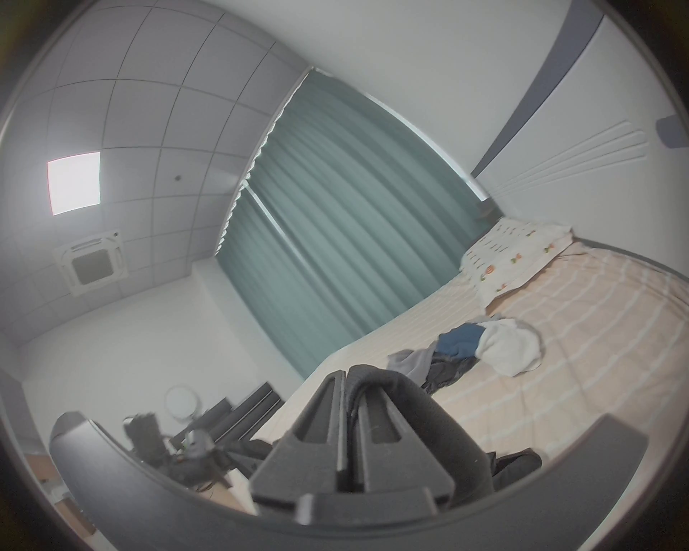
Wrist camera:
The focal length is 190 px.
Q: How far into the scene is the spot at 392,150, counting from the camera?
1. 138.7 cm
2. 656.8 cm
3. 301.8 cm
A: 1
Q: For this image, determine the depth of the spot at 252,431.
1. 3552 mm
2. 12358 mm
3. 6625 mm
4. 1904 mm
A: 4
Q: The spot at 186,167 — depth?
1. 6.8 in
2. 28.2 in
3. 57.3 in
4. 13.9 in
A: 3
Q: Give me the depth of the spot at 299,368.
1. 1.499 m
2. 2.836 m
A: 2
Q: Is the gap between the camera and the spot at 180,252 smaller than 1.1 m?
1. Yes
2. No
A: 2
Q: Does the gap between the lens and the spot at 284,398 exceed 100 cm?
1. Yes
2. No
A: 1
